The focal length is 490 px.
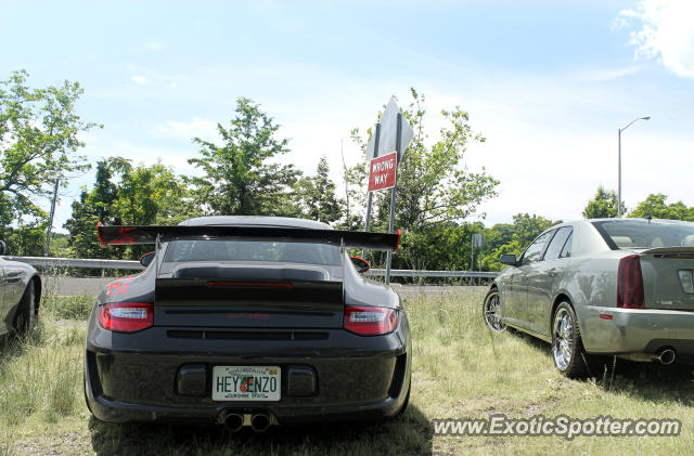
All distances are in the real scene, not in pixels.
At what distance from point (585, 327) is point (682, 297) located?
748 millimetres

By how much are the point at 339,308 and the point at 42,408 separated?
2316 mm

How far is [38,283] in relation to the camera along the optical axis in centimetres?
580

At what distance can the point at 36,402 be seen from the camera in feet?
11.2

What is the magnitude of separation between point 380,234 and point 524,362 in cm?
279

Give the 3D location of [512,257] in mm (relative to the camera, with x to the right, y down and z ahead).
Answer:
(2075, 367, 6102)

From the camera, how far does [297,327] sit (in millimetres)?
2502

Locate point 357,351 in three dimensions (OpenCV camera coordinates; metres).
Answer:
(0.05, 0.64, 2.51)

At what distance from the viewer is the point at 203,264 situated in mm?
2701

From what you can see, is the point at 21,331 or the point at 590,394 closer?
the point at 590,394

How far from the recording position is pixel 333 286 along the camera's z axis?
2570mm

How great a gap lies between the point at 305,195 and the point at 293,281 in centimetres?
5442

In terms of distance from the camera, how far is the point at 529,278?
5605 millimetres

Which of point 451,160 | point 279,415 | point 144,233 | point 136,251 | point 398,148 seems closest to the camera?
point 279,415

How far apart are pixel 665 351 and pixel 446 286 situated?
236 inches

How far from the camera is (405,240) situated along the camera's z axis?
32969mm

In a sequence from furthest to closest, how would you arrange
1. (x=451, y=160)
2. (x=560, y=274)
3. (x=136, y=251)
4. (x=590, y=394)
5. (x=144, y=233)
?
(x=136, y=251), (x=451, y=160), (x=560, y=274), (x=590, y=394), (x=144, y=233)

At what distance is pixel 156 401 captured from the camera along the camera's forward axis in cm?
242

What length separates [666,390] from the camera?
13.5 feet

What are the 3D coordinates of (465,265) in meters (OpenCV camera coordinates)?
(9.77, 3.12, 40.00)

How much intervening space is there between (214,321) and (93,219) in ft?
203

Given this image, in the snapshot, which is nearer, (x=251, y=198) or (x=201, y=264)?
(x=201, y=264)

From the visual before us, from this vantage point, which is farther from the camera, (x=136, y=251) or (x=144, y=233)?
(x=136, y=251)
